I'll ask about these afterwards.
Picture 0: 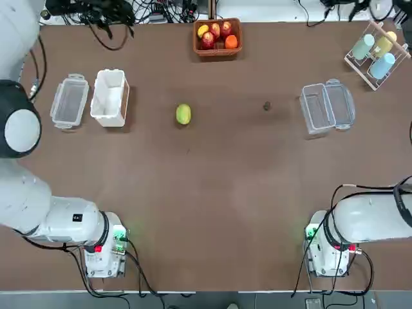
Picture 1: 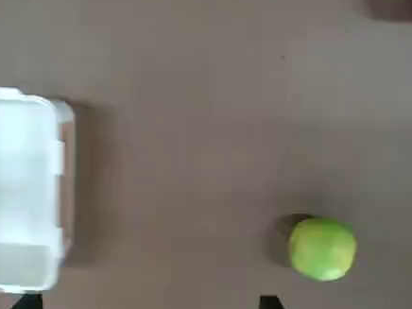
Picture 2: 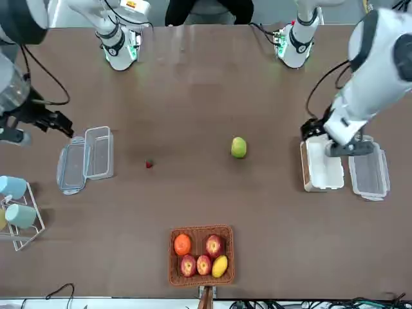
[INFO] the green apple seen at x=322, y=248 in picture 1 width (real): 8.3 centimeters
